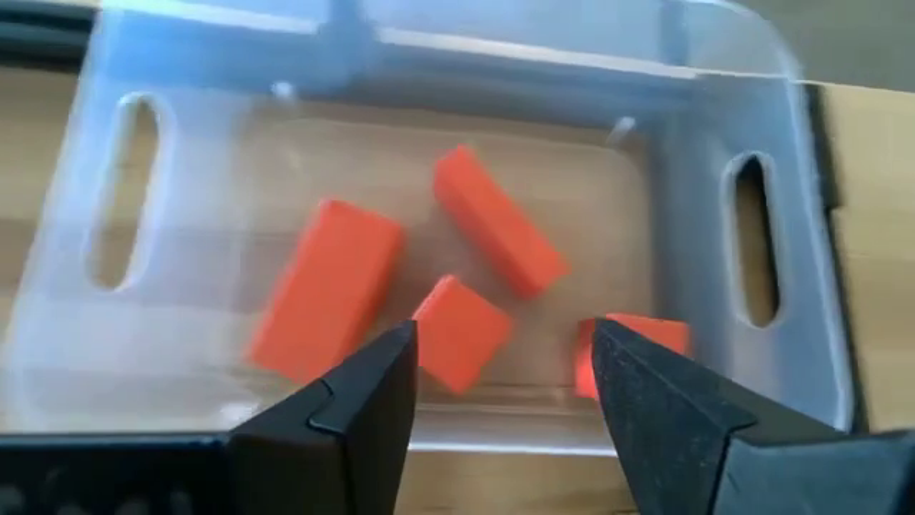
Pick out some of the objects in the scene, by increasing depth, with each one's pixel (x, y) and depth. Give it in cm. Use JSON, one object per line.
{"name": "red block", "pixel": [336, 279], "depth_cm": 16.0}
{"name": "red block", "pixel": [459, 331], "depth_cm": 16.0}
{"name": "red block", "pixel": [479, 208], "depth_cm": 17.3}
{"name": "clear plastic bin", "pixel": [625, 129], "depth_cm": 21.0}

